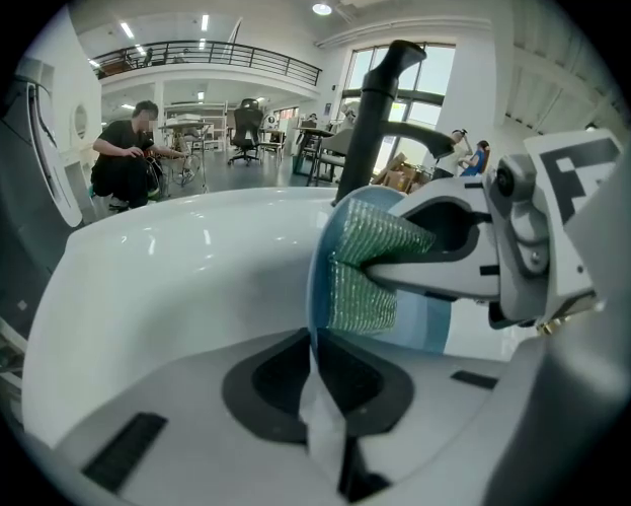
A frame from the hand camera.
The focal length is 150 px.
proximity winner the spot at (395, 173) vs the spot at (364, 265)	The spot at (364, 265)
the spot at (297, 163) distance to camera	7.5 ft
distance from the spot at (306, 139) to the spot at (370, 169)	8.1 ft
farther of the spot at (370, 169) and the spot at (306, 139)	The spot at (306, 139)
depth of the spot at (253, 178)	6.1 ft
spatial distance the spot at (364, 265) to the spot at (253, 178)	7.2 ft
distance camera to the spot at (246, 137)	6.9 ft
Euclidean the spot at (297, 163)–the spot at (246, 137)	3.4 ft
